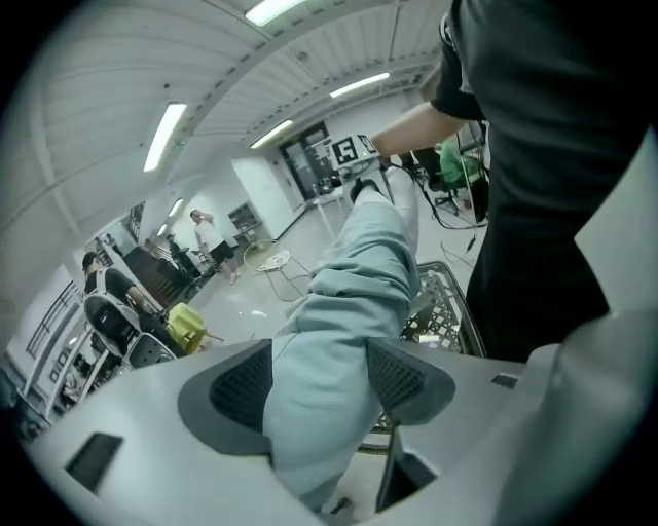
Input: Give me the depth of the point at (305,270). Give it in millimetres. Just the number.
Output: 2285
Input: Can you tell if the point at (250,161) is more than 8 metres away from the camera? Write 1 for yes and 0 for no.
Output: 0
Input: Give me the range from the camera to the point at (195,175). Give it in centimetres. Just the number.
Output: 290
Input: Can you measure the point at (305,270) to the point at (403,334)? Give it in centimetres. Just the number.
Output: 193
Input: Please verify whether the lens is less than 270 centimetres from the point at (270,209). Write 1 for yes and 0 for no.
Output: 0
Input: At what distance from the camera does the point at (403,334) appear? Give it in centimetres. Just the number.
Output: 44
